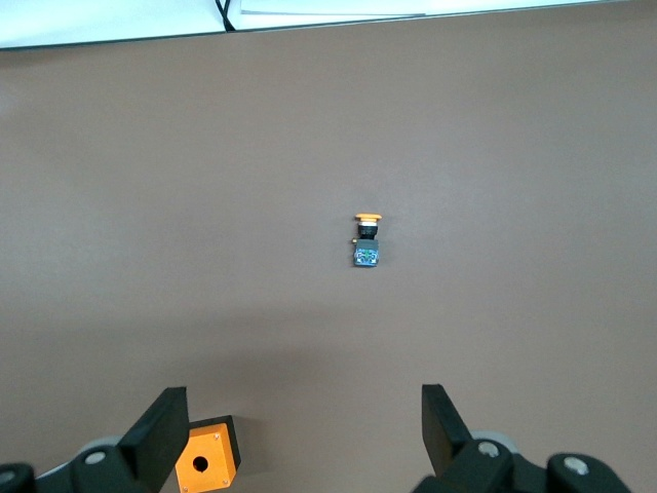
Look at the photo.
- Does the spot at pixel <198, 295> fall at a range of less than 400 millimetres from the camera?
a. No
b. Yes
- a.
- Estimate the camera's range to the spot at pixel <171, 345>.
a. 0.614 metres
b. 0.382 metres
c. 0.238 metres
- a.
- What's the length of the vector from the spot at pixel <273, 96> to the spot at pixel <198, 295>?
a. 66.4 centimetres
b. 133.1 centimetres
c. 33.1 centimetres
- c.
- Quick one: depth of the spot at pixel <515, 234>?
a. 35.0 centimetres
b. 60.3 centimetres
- b.
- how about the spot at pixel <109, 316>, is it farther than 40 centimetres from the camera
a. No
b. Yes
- b.
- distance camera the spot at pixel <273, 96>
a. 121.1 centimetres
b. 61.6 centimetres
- b.
